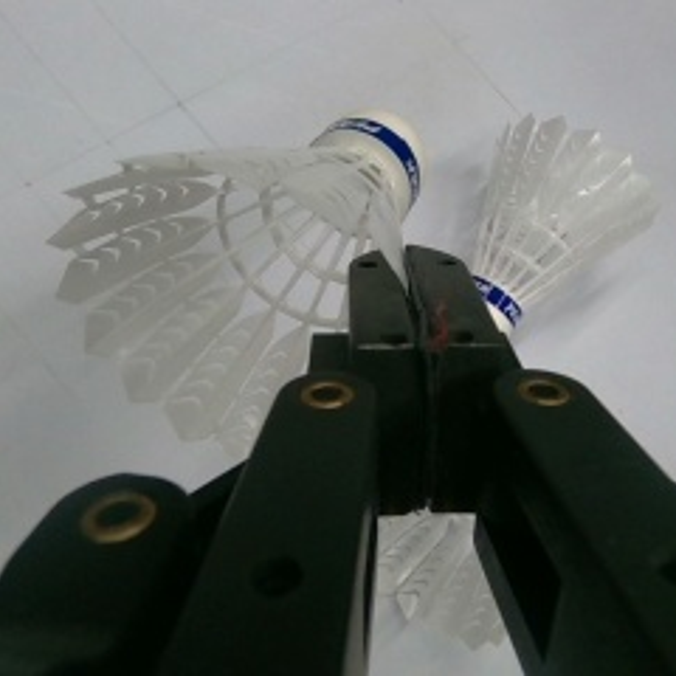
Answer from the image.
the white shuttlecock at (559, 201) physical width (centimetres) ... 5.5
